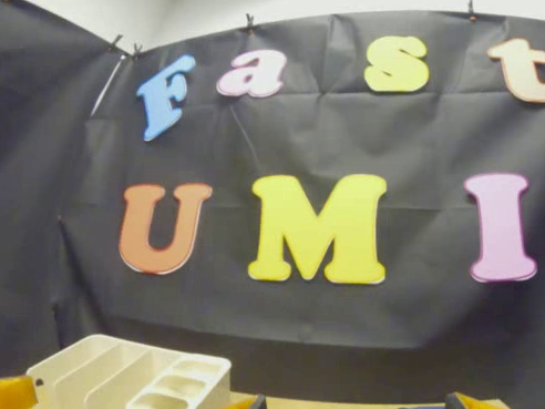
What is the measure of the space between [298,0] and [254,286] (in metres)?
1.485

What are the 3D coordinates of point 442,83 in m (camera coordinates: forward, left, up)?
(0.909, -0.476, 0.425)

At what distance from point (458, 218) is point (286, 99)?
638 millimetres

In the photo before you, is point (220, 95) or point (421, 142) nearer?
point (421, 142)

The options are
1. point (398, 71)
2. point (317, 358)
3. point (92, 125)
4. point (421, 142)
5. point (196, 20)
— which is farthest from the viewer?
point (196, 20)

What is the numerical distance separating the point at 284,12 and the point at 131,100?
0.697 m

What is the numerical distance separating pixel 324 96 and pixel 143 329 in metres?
0.928

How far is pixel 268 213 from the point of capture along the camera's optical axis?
3.064 feet

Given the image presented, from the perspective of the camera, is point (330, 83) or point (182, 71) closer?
point (330, 83)

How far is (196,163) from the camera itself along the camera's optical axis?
1.061m

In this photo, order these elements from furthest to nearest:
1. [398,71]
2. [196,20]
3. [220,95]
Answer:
[196,20], [220,95], [398,71]

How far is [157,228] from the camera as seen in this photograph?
1.018m

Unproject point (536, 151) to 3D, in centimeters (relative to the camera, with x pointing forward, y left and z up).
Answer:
(72.6, -67.1, 18.4)

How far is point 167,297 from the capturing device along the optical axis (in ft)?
3.053

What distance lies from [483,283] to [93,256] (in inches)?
44.68

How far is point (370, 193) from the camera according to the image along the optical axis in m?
0.862

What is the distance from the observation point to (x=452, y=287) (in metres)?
0.712

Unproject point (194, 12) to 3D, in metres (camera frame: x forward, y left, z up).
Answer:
(1.684, 0.513, 1.219)

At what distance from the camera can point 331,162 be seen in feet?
3.042

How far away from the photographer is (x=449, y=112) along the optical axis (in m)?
0.872

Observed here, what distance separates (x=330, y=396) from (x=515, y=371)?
475 mm

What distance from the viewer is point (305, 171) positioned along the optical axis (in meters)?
0.940
